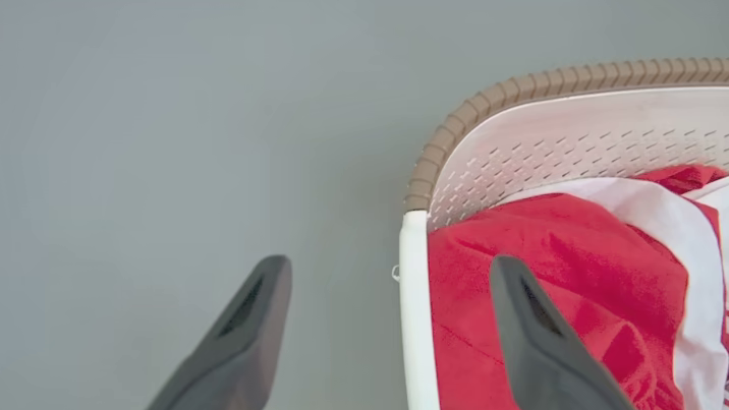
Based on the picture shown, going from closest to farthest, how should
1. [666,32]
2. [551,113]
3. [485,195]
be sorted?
1. [551,113]
2. [485,195]
3. [666,32]

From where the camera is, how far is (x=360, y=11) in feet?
1.114

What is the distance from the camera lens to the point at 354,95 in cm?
32.6

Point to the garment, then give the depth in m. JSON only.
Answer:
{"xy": [640, 280], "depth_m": 0.234}

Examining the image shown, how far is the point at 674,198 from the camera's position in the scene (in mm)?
253

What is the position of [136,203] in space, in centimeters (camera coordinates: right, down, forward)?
(-13.7, -0.1, 30.0)

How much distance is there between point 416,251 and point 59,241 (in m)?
0.238

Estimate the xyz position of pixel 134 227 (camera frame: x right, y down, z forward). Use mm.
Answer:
(-138, 13, 297)

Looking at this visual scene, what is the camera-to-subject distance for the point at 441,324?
227 millimetres

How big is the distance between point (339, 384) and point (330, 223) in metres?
0.097

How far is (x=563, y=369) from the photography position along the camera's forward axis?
0.229ft

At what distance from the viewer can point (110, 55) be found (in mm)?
318

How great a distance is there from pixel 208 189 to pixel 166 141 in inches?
1.56

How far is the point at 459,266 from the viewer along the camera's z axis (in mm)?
236

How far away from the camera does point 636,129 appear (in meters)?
0.247

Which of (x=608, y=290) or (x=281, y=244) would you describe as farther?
(x=281, y=244)

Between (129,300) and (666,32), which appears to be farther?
(666,32)

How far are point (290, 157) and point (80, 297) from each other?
149mm
